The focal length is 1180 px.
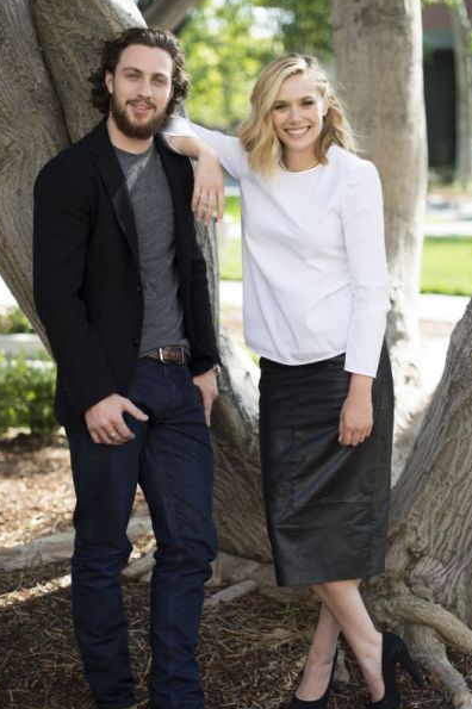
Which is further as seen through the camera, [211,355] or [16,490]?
[16,490]

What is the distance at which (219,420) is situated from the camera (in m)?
4.44

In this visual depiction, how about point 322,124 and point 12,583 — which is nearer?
point 322,124

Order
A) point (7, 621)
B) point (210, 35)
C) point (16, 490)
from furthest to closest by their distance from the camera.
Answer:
point (210, 35) → point (16, 490) → point (7, 621)

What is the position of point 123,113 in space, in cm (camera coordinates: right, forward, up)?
(-33, 346, 70)

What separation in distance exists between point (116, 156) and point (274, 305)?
2.15 feet

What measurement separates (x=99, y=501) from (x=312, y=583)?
761 mm

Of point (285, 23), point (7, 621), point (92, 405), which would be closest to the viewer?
point (92, 405)

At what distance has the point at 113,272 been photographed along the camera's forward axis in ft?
11.3

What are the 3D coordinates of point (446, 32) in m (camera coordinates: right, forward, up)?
(5.39, 30.42, 8.24)

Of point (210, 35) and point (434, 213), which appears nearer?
point (434, 213)

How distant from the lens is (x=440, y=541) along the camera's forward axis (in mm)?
4252

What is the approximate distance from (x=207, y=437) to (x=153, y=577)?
18.1 inches

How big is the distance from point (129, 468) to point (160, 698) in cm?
70

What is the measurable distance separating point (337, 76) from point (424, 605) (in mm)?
3017

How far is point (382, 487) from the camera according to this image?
3.77 metres

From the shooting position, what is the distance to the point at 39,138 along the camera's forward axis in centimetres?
408

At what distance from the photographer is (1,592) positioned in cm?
491

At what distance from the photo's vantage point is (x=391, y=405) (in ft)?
12.2

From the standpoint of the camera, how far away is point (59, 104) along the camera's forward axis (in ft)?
13.6

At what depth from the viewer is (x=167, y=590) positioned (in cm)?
353

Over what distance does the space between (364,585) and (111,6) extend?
2.27 m

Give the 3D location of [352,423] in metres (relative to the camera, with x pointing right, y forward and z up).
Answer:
(0.35, 3.57, -0.21)
